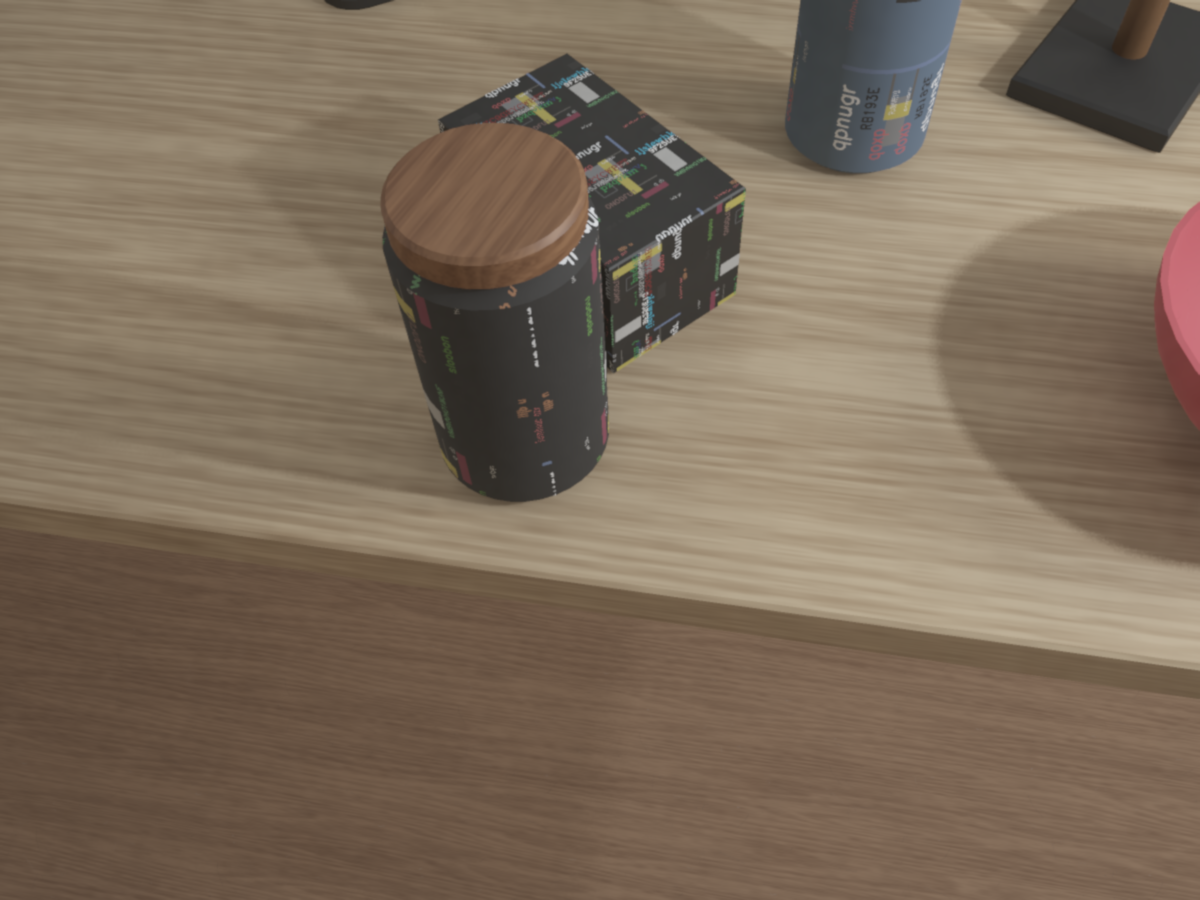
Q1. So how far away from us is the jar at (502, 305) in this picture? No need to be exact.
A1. 36 cm.

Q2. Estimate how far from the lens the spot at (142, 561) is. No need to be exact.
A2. 142 cm.

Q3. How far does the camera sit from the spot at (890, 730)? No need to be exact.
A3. 125 cm.

